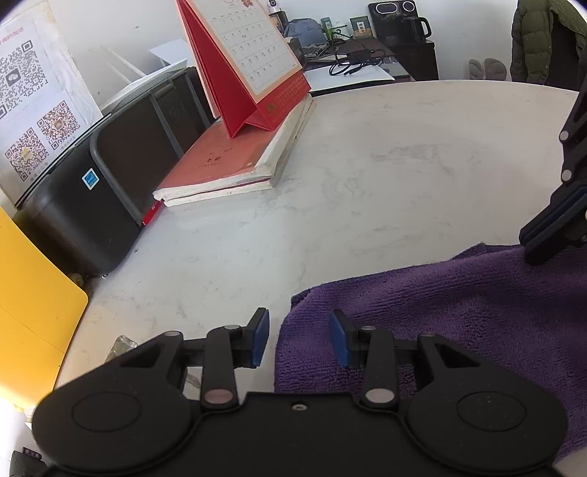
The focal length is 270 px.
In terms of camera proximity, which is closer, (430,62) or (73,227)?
(73,227)

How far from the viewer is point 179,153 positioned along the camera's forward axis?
385mm

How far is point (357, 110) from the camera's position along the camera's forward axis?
0.374 metres

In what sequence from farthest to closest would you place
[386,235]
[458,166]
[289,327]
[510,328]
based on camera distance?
[458,166] → [386,235] → [289,327] → [510,328]

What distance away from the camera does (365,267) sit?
7.47 inches

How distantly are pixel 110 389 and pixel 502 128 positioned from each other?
406 millimetres

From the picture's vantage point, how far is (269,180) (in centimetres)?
29.0

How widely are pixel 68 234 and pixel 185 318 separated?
189 mm

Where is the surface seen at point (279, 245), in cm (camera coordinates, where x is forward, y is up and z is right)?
(23.2, 0.4, -1.8)

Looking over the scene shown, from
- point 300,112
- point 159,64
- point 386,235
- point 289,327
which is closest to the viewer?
point 289,327

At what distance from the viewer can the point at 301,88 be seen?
0.392 meters

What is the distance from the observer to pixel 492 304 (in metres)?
0.127

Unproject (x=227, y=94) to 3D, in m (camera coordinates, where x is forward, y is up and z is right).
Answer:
(0.322, 0.216, -0.100)

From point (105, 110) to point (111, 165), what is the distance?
0.198 meters

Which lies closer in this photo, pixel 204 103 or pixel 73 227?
pixel 73 227

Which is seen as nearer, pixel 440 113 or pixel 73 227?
pixel 73 227

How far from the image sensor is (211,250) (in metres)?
0.260

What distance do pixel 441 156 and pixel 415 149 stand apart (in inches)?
1.23

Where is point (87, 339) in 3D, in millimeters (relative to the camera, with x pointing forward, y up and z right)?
(238, -106, -254)

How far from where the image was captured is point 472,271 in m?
0.134

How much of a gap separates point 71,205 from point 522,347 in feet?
1.344

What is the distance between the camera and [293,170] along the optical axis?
1.012 ft

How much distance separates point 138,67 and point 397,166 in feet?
2.514
